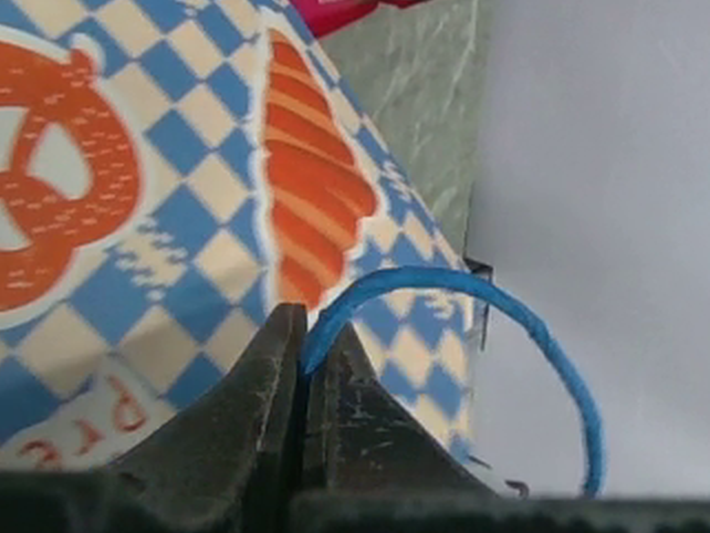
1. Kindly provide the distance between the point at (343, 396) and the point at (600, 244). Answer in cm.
74.3 cm
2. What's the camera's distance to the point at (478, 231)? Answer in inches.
34.5 in
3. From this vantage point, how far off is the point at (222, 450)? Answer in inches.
3.4 in
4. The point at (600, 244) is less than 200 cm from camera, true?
yes
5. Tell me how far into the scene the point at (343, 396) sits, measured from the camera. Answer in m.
0.103 m
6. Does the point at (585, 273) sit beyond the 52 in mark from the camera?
no
